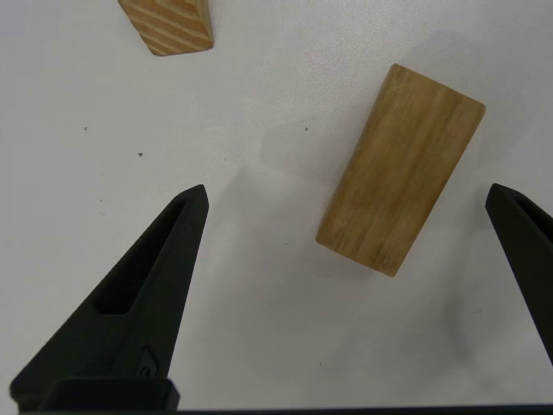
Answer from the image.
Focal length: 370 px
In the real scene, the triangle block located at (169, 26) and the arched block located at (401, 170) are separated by 10cm, point to point.
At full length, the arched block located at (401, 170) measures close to 6cm.
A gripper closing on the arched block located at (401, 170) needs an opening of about 3cm.
